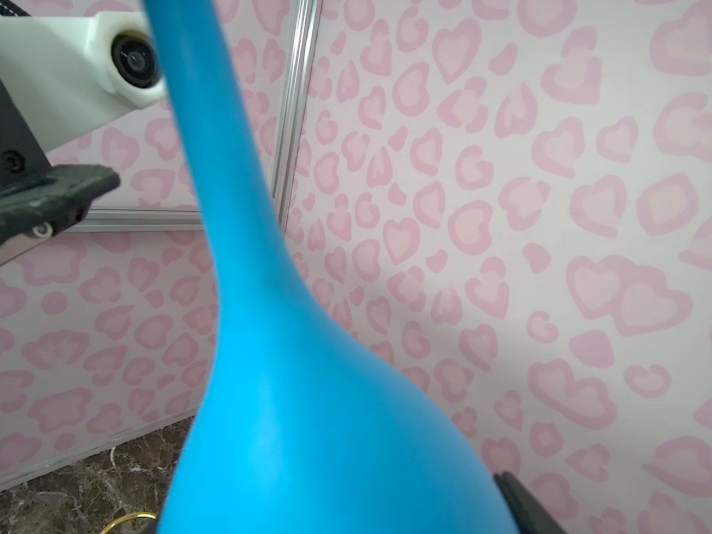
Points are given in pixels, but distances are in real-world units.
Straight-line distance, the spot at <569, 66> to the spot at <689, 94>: 12.1 cm.
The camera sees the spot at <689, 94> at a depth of 38.3 cm.
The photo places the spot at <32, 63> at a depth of 15.0 cm.
